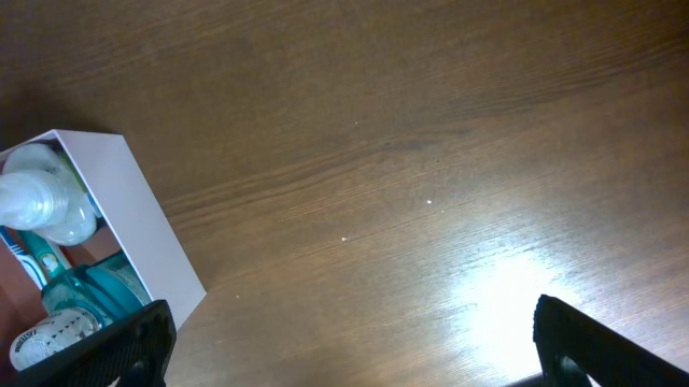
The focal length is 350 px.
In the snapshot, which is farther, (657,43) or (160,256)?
(657,43)

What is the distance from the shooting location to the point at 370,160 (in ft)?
1.229

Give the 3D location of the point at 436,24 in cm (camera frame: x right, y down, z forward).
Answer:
(9.9, -17.6, 36.2)

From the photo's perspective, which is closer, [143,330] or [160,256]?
[143,330]

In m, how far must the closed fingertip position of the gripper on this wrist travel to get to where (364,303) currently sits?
0.313

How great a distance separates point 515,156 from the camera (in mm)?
383

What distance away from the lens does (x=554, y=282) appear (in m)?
0.403

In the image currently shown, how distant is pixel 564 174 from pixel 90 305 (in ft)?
1.527

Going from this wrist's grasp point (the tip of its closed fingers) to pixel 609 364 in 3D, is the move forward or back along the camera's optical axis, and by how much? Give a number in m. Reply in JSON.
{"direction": "back", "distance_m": 0.027}

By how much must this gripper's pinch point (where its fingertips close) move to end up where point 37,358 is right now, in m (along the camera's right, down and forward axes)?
(-0.178, 0.063, 0.109)

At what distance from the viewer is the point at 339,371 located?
0.401 m

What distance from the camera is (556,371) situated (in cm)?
8.4

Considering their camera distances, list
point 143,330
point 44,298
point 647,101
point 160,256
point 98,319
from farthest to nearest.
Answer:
point 647,101
point 160,256
point 44,298
point 98,319
point 143,330

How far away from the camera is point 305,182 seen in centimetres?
37.3

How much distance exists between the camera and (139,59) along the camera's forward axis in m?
0.350

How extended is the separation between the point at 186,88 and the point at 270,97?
0.281 feet

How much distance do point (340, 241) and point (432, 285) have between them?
0.116m

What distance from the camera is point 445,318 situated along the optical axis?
40.1 cm

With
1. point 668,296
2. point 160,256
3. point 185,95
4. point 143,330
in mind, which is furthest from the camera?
point 668,296

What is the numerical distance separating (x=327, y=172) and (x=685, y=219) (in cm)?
41.9

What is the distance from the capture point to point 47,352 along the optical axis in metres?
0.204

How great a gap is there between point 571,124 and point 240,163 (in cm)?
36.3

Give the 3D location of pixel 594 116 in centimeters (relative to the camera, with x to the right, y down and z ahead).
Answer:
(28.0, -8.4, 38.3)

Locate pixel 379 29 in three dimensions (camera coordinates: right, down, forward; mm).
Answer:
(39, -168, 360)

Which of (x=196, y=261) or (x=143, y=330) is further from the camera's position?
(x=196, y=261)

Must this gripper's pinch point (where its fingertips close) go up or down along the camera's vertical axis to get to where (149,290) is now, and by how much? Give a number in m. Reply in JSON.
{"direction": "down", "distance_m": 0.046}

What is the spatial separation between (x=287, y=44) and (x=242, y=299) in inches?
10.88
